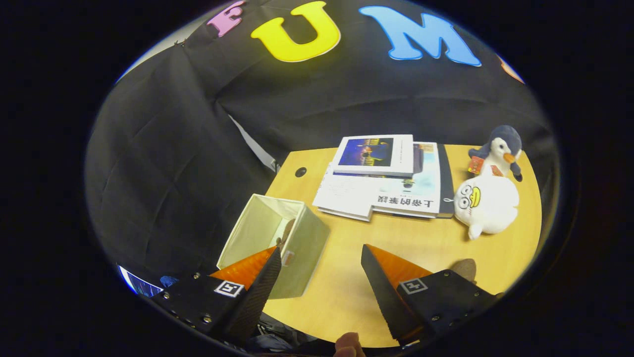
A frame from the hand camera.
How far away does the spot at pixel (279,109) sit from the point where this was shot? 681 millimetres.
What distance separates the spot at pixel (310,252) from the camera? 368 millimetres.
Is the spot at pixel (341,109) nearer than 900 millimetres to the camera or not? Yes.
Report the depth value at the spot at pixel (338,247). 415 millimetres.
